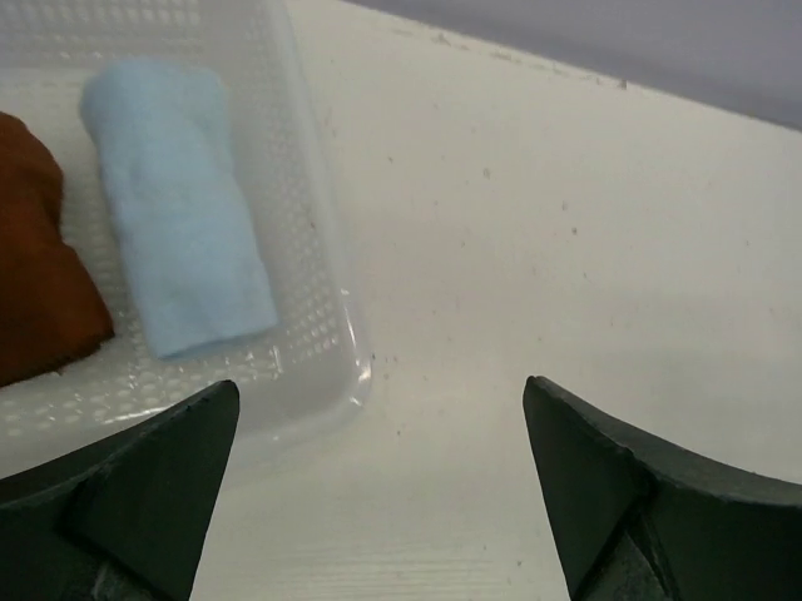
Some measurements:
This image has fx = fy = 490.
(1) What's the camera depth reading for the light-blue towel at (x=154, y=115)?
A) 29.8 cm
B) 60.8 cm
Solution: A
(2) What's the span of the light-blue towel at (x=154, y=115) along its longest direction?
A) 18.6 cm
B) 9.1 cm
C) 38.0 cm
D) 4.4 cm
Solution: A
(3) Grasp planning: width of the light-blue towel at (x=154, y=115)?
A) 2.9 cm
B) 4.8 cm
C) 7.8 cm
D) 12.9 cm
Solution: C
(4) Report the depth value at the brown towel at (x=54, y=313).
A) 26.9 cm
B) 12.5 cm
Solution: A
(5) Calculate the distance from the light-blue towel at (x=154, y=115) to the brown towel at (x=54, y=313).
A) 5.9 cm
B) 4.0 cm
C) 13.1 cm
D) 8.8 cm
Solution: C
